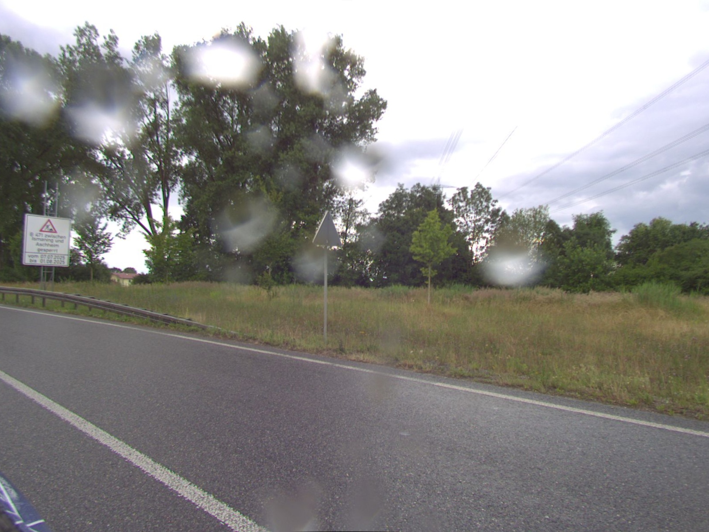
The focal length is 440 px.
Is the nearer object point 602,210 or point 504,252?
point 504,252

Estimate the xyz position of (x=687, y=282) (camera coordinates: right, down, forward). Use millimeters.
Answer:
(21092, 1027, 28194)

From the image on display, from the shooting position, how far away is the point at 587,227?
40.4 metres

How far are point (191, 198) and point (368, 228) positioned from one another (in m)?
24.4

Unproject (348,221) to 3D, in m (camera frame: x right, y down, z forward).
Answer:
(-0.57, -4.47, 45.75)

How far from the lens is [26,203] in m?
58.1

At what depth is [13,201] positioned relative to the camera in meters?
50.9

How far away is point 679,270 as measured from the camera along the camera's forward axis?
96.2ft

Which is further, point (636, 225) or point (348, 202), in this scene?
point (348, 202)

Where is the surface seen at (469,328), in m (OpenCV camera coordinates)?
(3.33, 1.76, 12.89)

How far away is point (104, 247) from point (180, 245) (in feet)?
31.2

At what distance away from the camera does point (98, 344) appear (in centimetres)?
909

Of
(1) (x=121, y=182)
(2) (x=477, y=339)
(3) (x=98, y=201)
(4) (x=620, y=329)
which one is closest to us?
(2) (x=477, y=339)

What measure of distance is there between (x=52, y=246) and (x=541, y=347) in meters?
23.9

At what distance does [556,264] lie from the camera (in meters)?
32.3

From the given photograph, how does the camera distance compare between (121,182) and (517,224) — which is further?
(121,182)

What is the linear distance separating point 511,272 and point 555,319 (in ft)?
81.5

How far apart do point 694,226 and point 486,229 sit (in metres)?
19.7

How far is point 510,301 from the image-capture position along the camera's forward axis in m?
22.0

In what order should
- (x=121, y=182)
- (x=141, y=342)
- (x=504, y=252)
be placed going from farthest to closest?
(x=121, y=182) → (x=504, y=252) → (x=141, y=342)

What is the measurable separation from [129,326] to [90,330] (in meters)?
1.07

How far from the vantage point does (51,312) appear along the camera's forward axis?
16.7 metres

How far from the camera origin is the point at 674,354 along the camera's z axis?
927 centimetres
